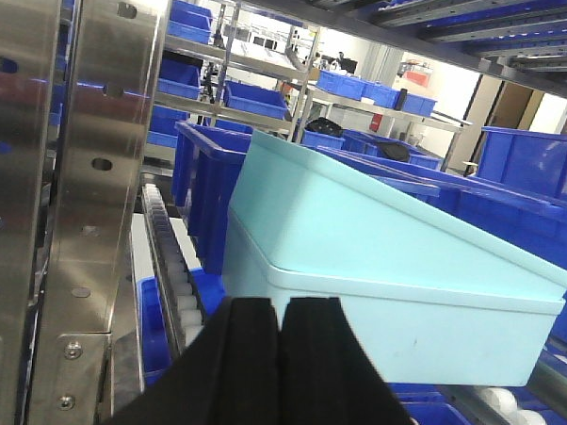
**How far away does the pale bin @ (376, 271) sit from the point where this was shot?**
About 41.5 centimeters.

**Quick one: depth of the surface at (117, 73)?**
About 27.6 centimeters.

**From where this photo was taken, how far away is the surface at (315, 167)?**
About 37.7 centimeters.

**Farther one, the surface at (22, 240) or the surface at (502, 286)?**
The surface at (502, 286).

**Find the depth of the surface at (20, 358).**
About 31.6 centimeters.

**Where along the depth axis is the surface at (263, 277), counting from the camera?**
About 41.1 centimeters.

